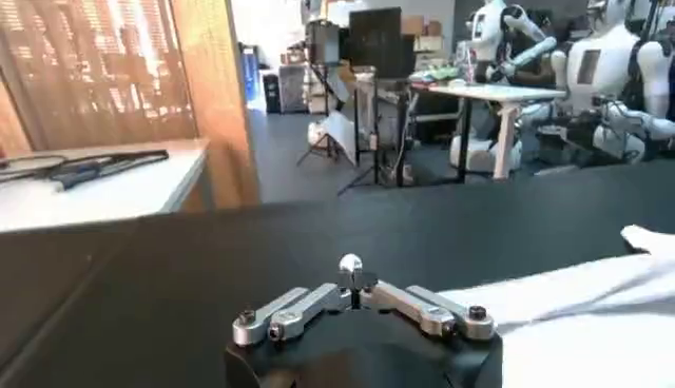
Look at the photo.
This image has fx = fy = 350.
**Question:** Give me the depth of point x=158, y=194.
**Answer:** 64.4 centimeters.

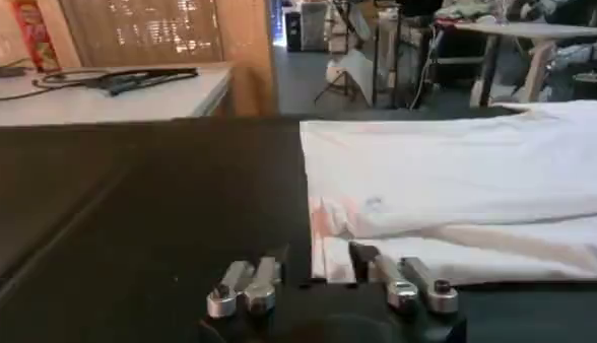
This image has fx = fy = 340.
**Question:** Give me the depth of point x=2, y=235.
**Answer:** 31.6 centimeters.

